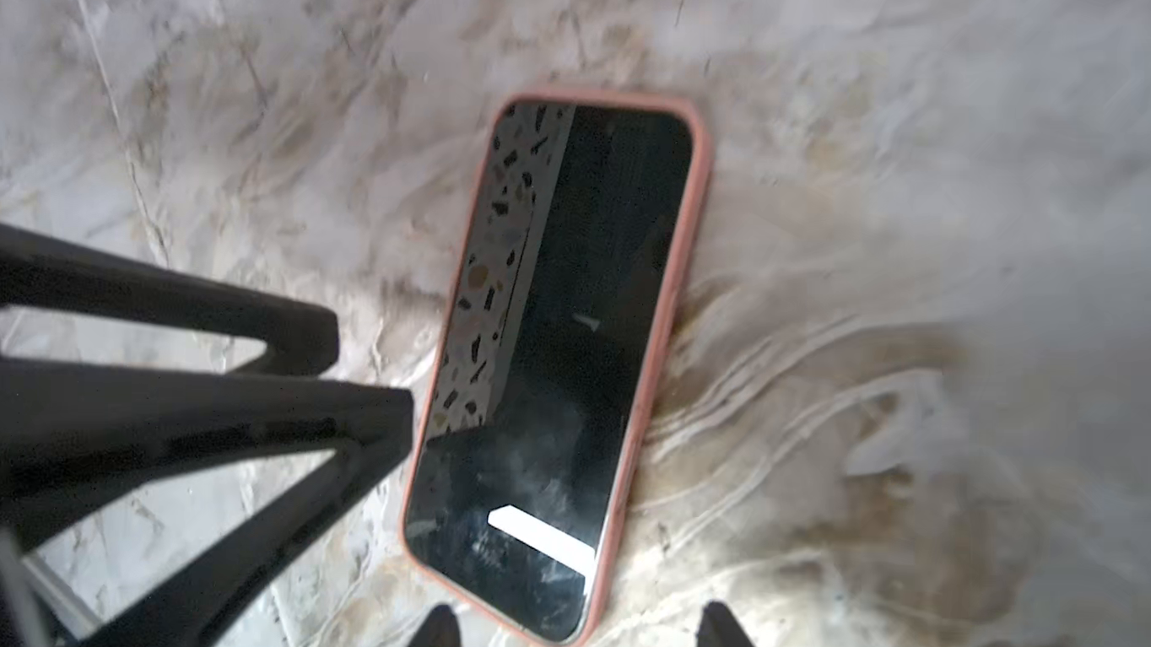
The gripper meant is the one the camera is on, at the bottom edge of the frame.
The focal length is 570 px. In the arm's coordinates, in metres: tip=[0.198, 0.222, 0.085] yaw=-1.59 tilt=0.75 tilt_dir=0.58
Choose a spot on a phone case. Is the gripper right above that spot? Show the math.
Phone case: pixel (604, 98)
Spot straight below the gripper: (694, 535)
Error right in the image ≈ -0.021 m
Error up in the image ≈ 0.119 m
Image right, in the arm's axes = (cos(yaw), sin(yaw)) = (cos(-1.59), sin(-1.59)) = (-0.019, -1.000)
Image up, in the arm's axes = (-sin(yaw), cos(yaw)) = (1.000, -0.019)
Move = error right × image right + error up × image up = -0.021 × (-0.019, -1.000) + 0.119 × (1.000, -0.019) = (0.119, 0.019) m
New position = tip + move = (0.198, 0.222) + (0.119, 0.019) = (0.317, 0.241) m
Length of the move = √(0.119² + 0.019²) = 0.121 m
Lined up (within 0.02 m)? 0.121 ≥ 0.02, so no
